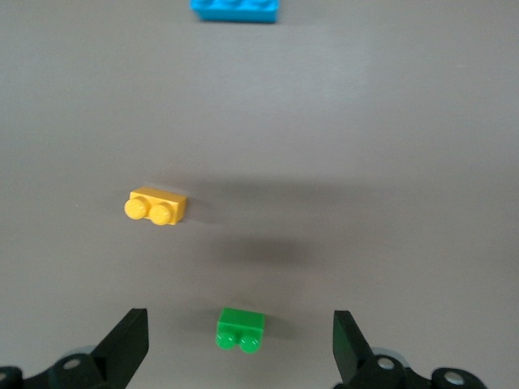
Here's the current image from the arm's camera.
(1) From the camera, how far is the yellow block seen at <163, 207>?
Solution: The yellow block seen at <163, 207> sits about 38.5cm away.
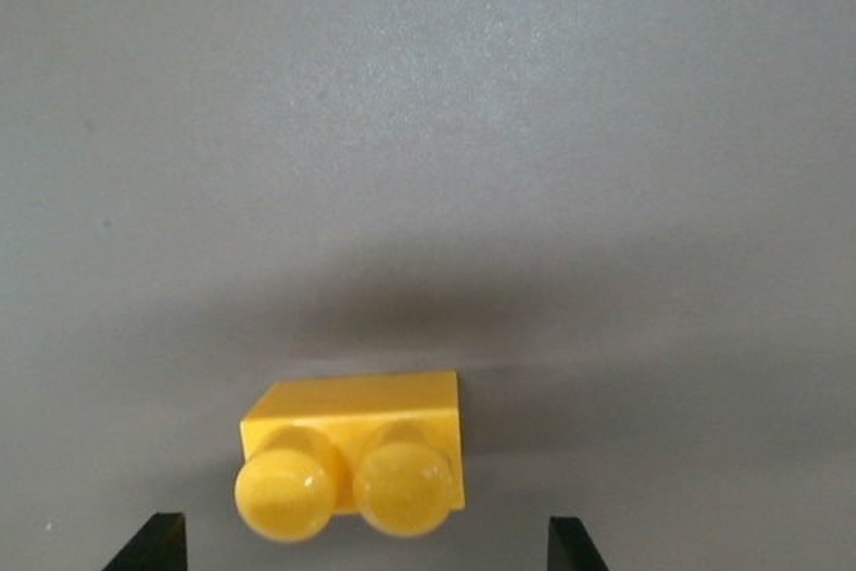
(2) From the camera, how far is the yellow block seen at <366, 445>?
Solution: The yellow block seen at <366, 445> sits about 17.0cm away.
